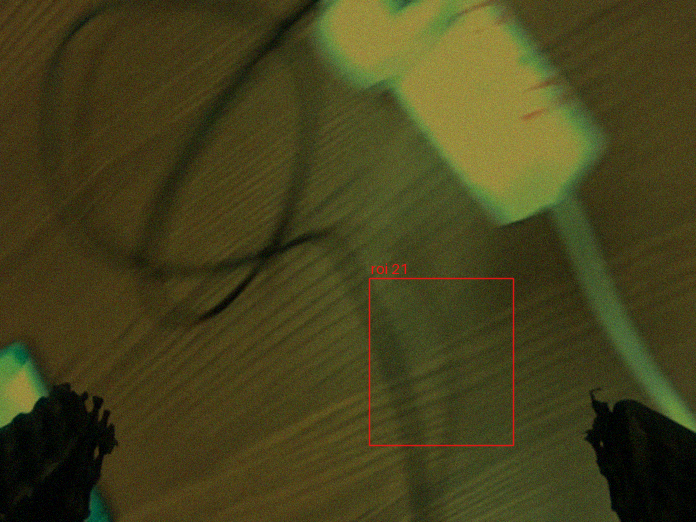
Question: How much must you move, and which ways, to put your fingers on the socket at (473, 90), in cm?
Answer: Right 6.0 centimeters / up 2.9 centimeters / forward 21.3 centimeters

